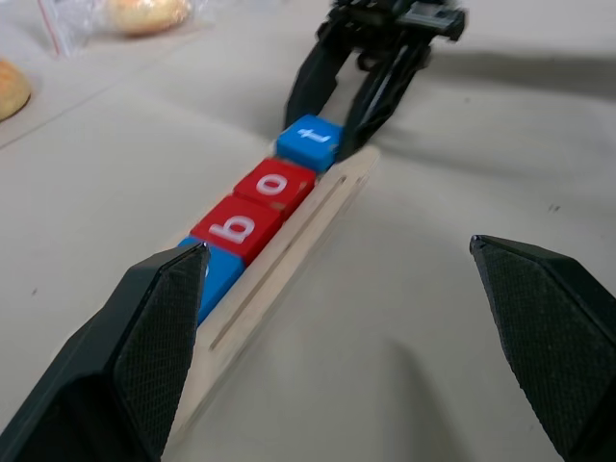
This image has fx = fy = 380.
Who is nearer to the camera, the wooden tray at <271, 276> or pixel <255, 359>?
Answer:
pixel <255, 359>
